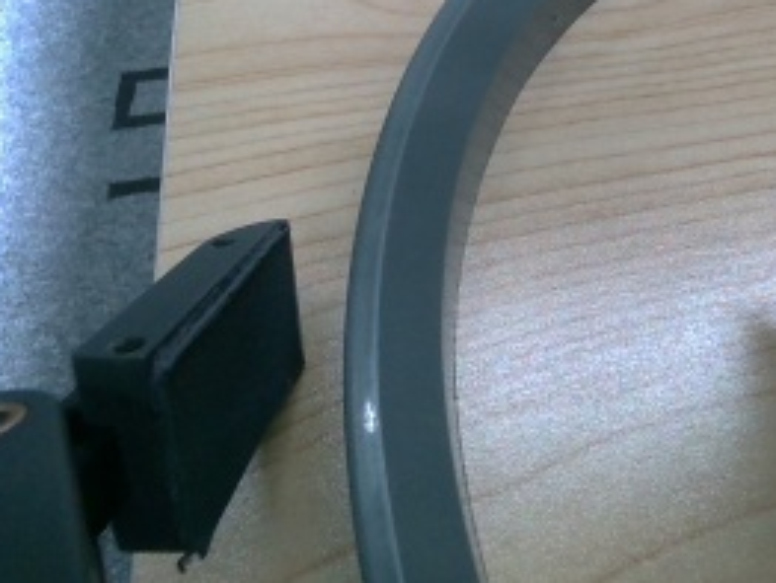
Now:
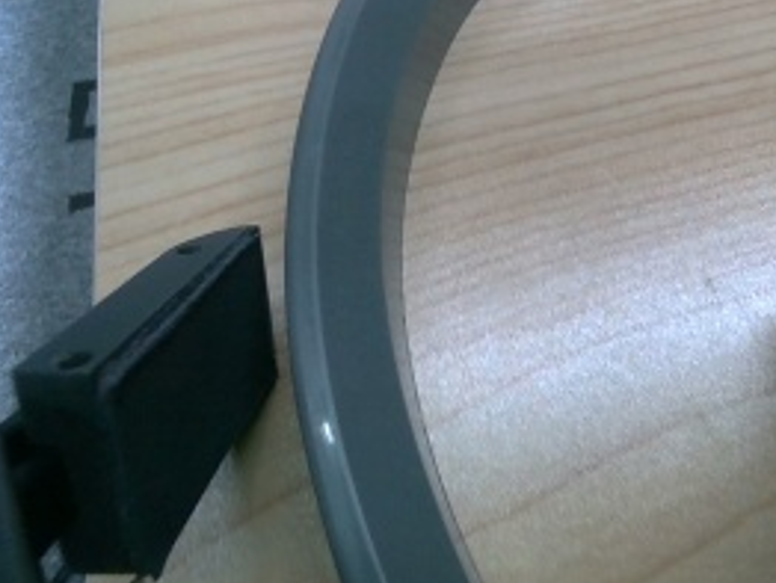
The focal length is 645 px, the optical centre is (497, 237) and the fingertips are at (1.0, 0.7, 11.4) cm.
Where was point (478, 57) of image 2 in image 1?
[548, 107]
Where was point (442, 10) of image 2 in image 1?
[528, 42]
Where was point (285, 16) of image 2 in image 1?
[355, 51]
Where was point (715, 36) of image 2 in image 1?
out of view
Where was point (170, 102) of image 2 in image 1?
[237, 129]
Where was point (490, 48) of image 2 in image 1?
[561, 99]
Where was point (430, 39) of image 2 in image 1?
[511, 73]
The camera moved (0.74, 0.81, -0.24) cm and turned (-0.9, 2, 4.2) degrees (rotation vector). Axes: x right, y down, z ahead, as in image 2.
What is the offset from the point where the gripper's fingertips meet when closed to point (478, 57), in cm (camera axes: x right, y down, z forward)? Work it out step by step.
Same point in image 1: (548, 107)
Lens distortion: small
Corrected for the turn = (548, 107) rotated by (0.9, -2, -4.2) degrees = (516, 94)
Parallax in x = 516 - 478 = 38 px
Pixels from centre = 516 - 497 = 19 px
Depth = (focal length · move right - pixels from centre · move ahead) / parallax = (645 · 0.74 - 19 · (-0.24)) / 38 = (477.3 - (-4.56)) / 38 = 481.86 / 38 = 12.7 cm
Right of the camera = (x - centre x) · depth / focal length = (478 - 497) · 12.7 / 645 = -0.4 cm
Down from the camera = (y - centre y) · depth / focal length = (57 - 237) · 12.7 / 645 = -3.5 cm
From the fingertips = (right, down, depth) - fingertips = (-0.4, -3.5, 12.7) - (1.0, 0.7, 11.4) = (-1.4, -4.2, 1.3) cm
Would closing now pinch that exact spot? no
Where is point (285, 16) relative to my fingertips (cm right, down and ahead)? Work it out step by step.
Same point in image 1: (355, 51)
Lens distortion: small
Corrected for the turn = (355, 51) rotated by (0.9, -2, -4.2) degrees = (317, 50)
Parallax in y = 50 - 16 = 34 px
Pixels from centre = 50 - 237 = -187 px
Depth = (focal length · move down - pixels from centre · move ahead) / parallax = (645 · 0.81 - (-187) · (-0.24)) / 34 = (522.45 - 44.88) / 34 = 477.57 / 34 = 14.0 cm
Right of the camera = (x - centre x) · depth / focal length = (285 - 497) · 14.0 / 645 = -4.6 cm
Down from the camera = (y - centre y) · depth / focal length = (16 - 237) · 14.0 / 645 = -4.8 cm
From the fingertips = (right, down, depth) - fingertips = (-4.6, -4.8, 14.0) - (1.0, 0.7, 11.4) = (-5.6, -5.5, 2.6) cm
Would closing now pinch that exact spot? no
